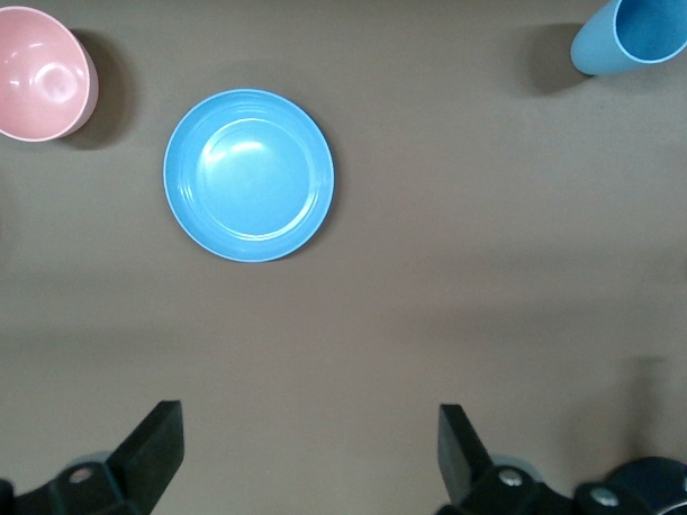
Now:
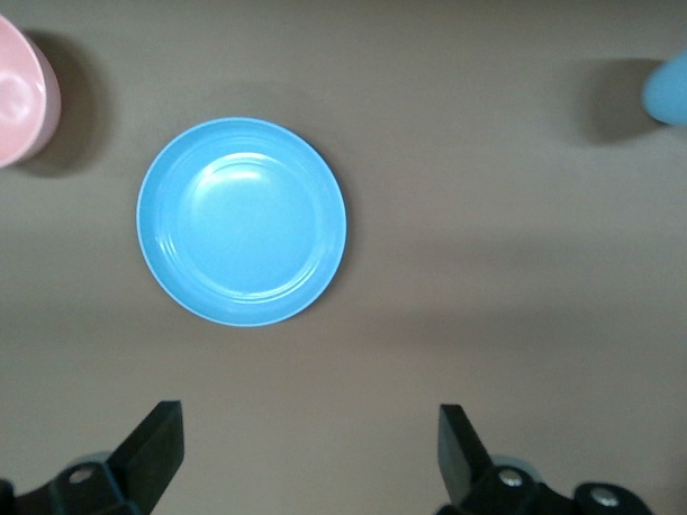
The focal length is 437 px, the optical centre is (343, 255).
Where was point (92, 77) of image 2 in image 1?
[121, 64]
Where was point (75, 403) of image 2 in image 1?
[118, 339]
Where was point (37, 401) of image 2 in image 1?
[86, 340]
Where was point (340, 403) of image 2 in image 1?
[338, 327]
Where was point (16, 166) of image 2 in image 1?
[61, 140]
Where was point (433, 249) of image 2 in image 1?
[407, 190]
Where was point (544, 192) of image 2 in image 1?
[496, 138]
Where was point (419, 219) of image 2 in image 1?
[394, 166]
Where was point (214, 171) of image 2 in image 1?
[224, 135]
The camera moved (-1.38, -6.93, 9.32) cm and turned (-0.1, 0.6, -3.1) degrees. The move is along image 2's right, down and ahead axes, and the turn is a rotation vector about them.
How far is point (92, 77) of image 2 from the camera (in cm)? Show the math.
Same point in image 1: (121, 64)
Lens distortion: small
Without the rotation = (121, 64) rotated by (0.1, -0.6, 3.1) degrees = (126, 50)
Shift in x = 126 − 92 = 34 px
Pixels from centre = 126 − 343 = -217 px
Depth = (focal length × move right − pixels from centre × move ahead) ÷ shift = (437 × (-1.38) − (-217) × 9.32) ÷ 34 = (-603.06 − (-2022.44)) ÷ 34 = 1419.38 ÷ 34 = 41.7 cm
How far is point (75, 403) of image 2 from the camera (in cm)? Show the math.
Same point in image 1: (118, 339)
Lens distortion: small
Without the rotation = (118, 339) rotated by (0.1, -0.6, 3.1) degrees = (108, 326)
Shift in y = 326 − 403 = -77 px
Pixels from centre = 326 − 255 = 71 px
Depth = (focal length × move down − pixels from centre × move ahead) ÷ shift = (437 × (-6.93) − 71 × 9.32) ÷ (-77) = (-3028.41 − 661.72) ÷ (-77) = -3690.13 ÷ (-77) = 47.9 cm
